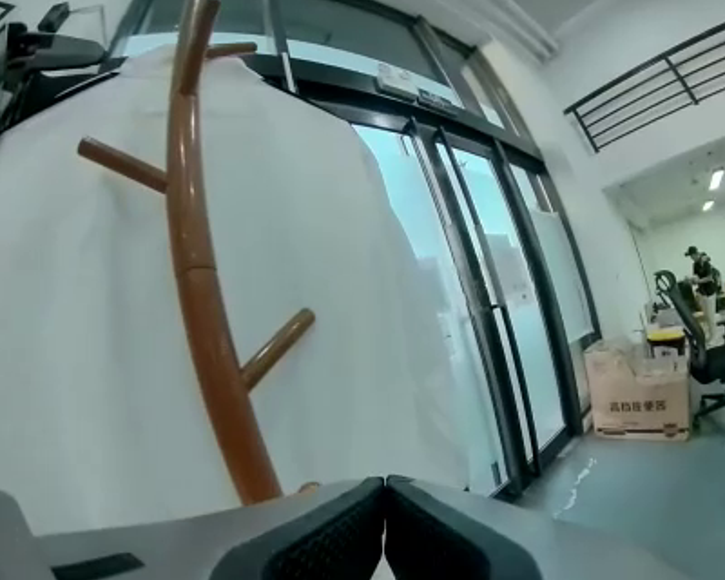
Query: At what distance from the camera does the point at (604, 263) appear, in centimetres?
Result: 216.4 centimetres
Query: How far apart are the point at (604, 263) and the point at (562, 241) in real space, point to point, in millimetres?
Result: 509 millimetres
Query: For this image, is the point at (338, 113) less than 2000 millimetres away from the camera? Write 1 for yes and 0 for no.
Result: 1
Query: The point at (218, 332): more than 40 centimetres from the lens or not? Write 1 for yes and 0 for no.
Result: 0
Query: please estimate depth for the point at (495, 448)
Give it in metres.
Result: 1.265 metres
